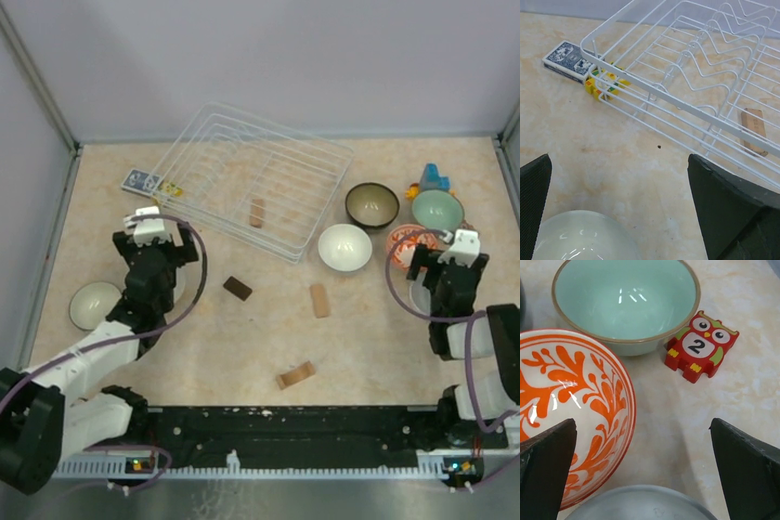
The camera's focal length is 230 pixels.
**Sideways move to line up with the pale glossy bowl at 584,241, please. Report lengths in mm. Answer in JSON. Positive means right.**
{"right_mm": -34}

